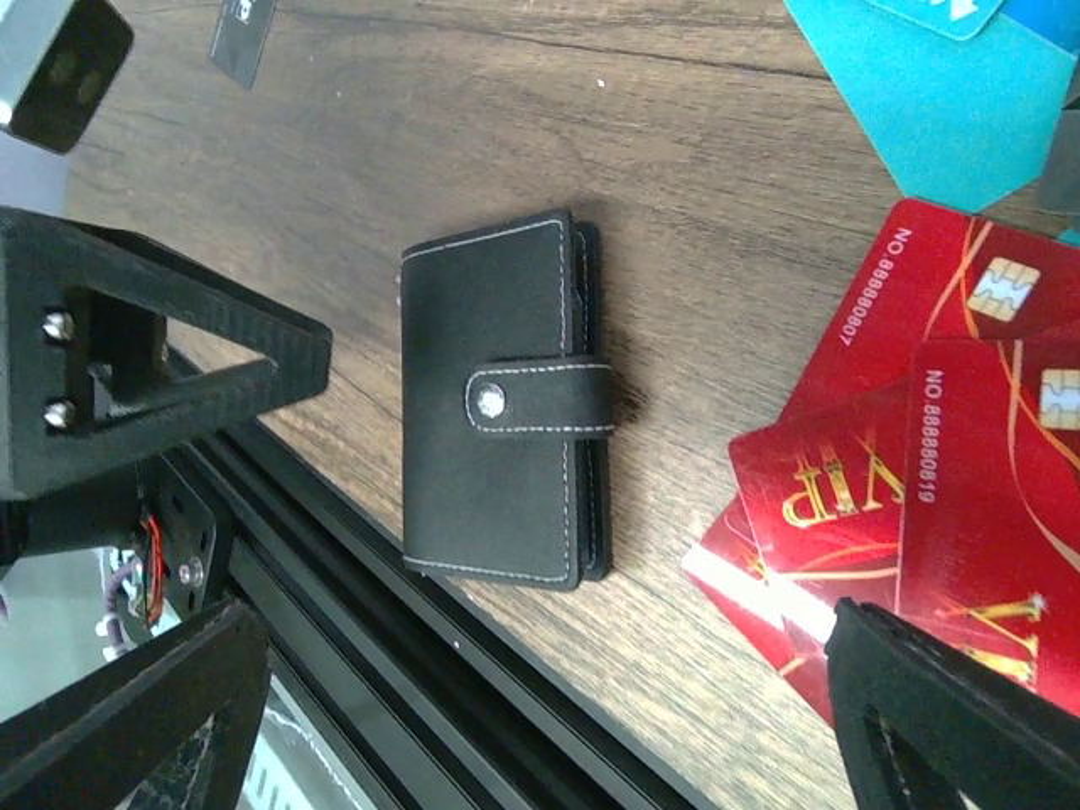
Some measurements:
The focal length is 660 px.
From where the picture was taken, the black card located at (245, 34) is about 32.8 cm away.
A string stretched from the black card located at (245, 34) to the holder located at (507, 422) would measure 27.5 cm.
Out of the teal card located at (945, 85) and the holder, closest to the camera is the teal card.
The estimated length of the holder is 10.4 cm.
